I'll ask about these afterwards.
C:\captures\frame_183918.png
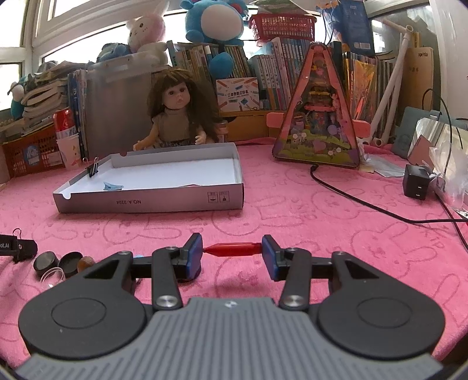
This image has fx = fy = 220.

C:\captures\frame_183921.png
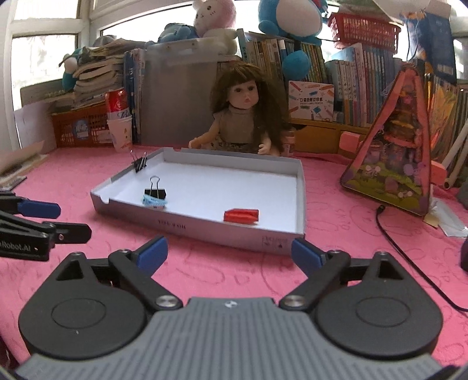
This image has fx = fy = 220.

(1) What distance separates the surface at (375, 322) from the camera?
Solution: 4.0 centimetres
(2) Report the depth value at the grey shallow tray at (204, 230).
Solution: 24.1 centimetres
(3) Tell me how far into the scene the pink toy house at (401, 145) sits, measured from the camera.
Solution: 28.4 centimetres
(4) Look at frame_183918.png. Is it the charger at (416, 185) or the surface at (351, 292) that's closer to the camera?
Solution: the surface at (351, 292)
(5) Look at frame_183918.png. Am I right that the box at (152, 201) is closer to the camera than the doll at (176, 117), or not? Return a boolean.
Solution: true
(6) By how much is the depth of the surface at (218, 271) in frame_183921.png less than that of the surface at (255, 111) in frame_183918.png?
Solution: 37.0 centimetres
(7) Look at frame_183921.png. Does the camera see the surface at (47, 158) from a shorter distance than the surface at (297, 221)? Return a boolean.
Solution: false
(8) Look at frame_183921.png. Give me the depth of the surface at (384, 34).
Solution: 37.3 centimetres
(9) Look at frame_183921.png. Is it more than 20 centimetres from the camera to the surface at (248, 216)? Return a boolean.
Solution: true
